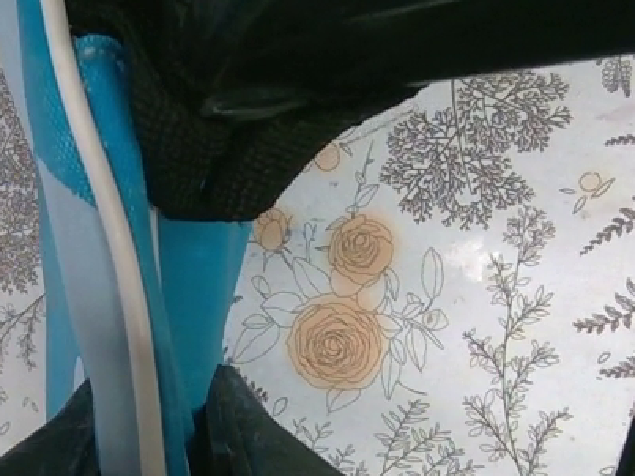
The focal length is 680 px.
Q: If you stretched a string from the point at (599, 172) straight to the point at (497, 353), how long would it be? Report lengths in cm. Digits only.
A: 8.0
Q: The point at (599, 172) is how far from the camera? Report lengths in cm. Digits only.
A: 29.0
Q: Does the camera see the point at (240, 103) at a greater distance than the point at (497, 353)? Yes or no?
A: no
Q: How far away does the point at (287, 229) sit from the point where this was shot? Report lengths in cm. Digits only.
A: 29.8
